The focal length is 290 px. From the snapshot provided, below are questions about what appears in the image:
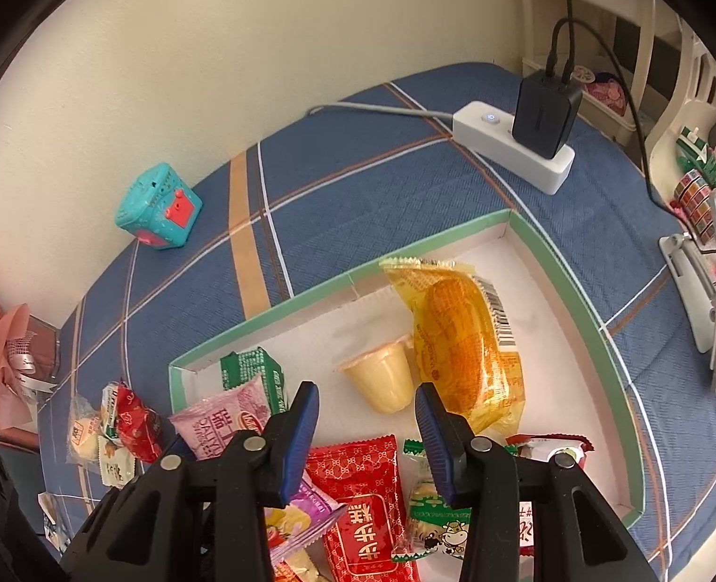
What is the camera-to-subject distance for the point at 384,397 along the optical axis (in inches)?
5.83

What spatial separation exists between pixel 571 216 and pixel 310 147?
27.1 centimetres

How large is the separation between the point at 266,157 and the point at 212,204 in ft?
0.28

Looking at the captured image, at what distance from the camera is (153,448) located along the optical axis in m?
0.18

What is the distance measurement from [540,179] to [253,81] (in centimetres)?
33.5

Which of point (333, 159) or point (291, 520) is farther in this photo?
point (333, 159)

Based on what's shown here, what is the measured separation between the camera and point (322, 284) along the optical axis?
0.607 feet

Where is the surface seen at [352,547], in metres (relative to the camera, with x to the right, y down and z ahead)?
(-0.004, 0.152, 0.122)

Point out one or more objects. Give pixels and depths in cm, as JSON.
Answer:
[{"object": "tray", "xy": [339, 283], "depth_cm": 18.8}, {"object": "jelly cup", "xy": [381, 377], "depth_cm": 14.8}, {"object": "red packet", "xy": [362, 499], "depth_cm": 13.6}, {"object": "yellow cake packet", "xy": [465, 339], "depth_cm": 13.1}]

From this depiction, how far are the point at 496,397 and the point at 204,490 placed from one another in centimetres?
12.4

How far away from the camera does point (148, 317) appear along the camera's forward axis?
0.873ft

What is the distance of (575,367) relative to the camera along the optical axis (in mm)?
144

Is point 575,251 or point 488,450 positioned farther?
point 575,251

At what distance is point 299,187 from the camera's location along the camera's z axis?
0.27m

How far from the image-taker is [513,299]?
174 mm

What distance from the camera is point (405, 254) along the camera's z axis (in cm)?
18.3

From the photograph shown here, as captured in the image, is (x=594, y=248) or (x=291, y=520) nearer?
(x=291, y=520)

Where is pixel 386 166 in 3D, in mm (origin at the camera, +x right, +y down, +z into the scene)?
(26, -116, 251)
